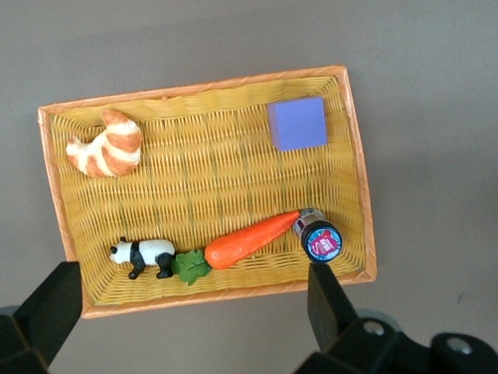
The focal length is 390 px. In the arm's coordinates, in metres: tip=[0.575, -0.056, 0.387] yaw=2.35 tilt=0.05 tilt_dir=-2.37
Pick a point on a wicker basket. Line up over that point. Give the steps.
Wicker basket: pixel (210, 176)
Where the gripper would land: (212, 173)
Gap right in the picture: about -0.004 m
Gap up in the picture: about -0.005 m
Picture right, in the arm's axes = (cos(yaw), sin(yaw)) = (cos(2.35), sin(2.35)) = (-0.703, 0.711)
Picture up, in the arm's axes = (-sin(yaw), cos(yaw)) = (-0.711, -0.703)
Move = gap right * picture right + gap up * picture up = -0.004 * (-0.703, 0.711) + (-0.005) * (-0.711, -0.703) = (0.006, 0.001) m
New position = tip + move = (0.575, -0.056) + (0.006, 0.001) = (0.581, -0.055) m
Distance to move = sqrt(0.006^2 + 0.001^2) = 0.006 m
Lined up before moving (within 0.02 m)? 0.006 < 0.02, so yes
